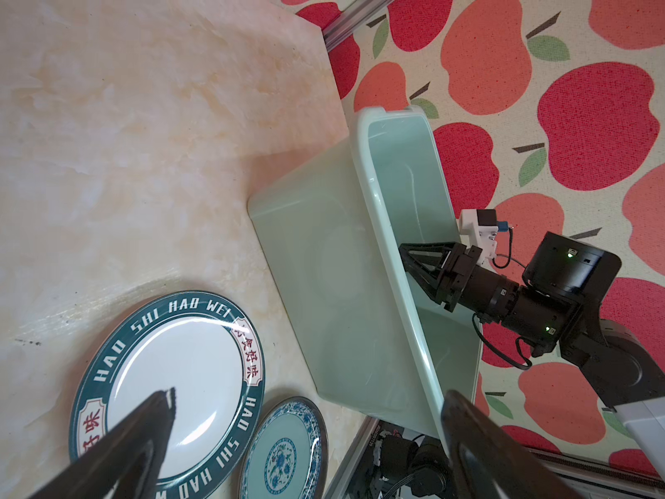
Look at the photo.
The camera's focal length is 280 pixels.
Relative to the camera, the spot at (203, 342) sits at a depth of 28.8 centimeters.
The distance from the camera to the spot at (412, 146) is 43.9 centimeters.
Of the spot at (186, 253) and the spot at (48, 335), the shallower in depth is the spot at (48, 335).
The camera sees the spot at (252, 395) at a depth of 31.5 centimeters.
